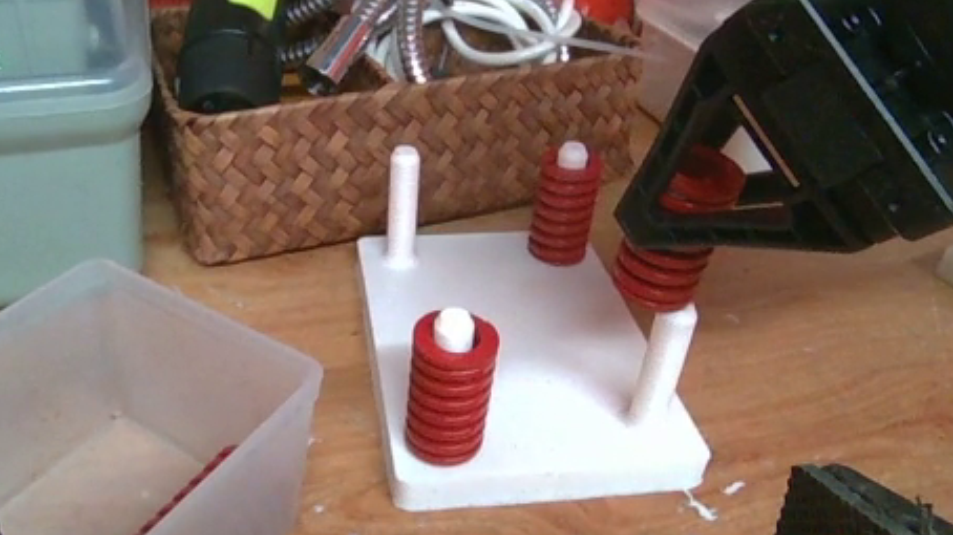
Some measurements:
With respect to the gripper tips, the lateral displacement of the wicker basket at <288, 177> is 49 mm to the left.
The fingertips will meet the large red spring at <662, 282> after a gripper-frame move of 92 mm to the right, 65 mm down and 167 mm forward.
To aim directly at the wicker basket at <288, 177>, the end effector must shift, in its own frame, down.
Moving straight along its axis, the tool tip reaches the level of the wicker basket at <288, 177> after 301 mm.
